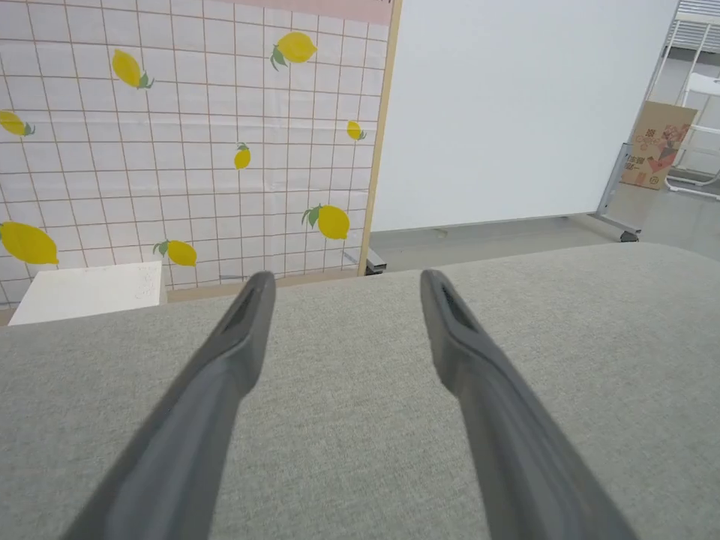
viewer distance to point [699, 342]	13 inches.
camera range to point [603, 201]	61 inches.
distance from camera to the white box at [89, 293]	24 inches.
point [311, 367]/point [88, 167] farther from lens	Point [88, 167].
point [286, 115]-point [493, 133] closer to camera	Point [286, 115].
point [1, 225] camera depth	23 inches.
